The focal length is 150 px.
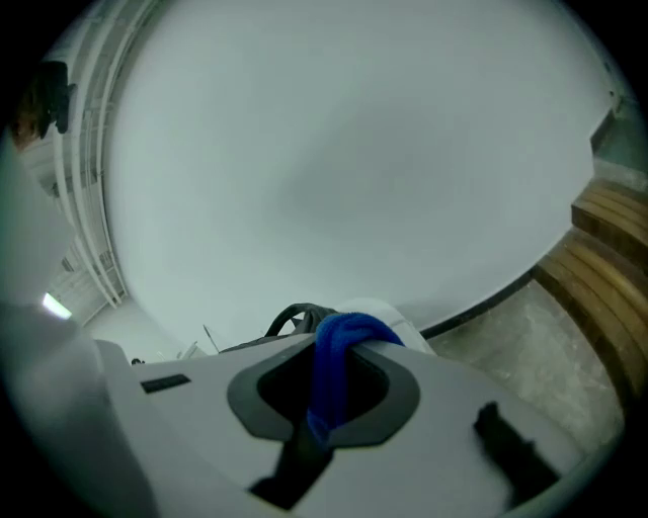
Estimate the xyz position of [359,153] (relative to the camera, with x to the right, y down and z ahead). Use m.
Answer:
(0.087, -0.276, 0.345)

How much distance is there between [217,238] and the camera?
0.57 meters

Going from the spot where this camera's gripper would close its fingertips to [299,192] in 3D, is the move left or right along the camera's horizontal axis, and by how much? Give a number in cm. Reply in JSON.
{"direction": "left", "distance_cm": 7.3}

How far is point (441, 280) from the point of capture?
467mm

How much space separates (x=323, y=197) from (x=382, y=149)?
206 mm

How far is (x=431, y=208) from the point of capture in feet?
1.23

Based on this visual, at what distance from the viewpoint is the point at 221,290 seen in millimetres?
741

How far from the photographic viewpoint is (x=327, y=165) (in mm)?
375

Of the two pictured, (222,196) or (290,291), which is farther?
(290,291)

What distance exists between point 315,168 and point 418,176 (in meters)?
0.28

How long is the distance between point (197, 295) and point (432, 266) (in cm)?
130.7

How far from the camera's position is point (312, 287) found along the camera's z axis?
58.9 cm

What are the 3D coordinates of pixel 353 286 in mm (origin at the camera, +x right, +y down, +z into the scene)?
(101, 101, 548)

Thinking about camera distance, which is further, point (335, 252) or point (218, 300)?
point (218, 300)

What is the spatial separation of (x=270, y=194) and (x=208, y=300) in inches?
33.77

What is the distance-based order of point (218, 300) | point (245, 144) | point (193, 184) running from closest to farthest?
point (245, 144) < point (193, 184) < point (218, 300)

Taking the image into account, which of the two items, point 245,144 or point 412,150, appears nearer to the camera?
point 412,150

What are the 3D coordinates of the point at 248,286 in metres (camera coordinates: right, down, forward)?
(-0.367, 0.130, 0.670)

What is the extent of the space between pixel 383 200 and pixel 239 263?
1.985ft

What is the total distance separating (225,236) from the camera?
1.817 feet

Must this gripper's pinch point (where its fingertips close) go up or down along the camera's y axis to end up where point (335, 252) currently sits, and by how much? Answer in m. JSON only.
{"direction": "up", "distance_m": 0.076}

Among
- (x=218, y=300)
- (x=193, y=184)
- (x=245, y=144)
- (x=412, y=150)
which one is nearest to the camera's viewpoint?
(x=412, y=150)

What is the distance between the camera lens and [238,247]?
0.57 m

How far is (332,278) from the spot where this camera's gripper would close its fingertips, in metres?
0.44

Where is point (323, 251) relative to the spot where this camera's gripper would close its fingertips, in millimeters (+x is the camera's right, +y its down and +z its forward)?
(-2, -79, 397)

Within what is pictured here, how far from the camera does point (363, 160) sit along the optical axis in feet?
1.16

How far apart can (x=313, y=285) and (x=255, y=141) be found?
53.1cm
